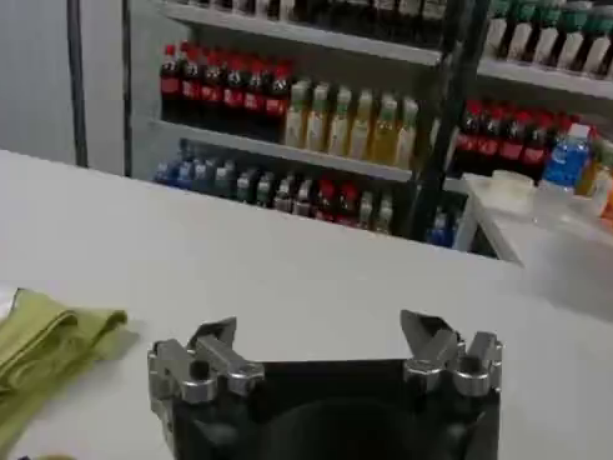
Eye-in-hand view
depth at the point at (340,215): 140 centimeters
depth reading for the point at (446,69): 114 centimeters
dist the point at (340,215) to the point at (235,138): 43 centimeters
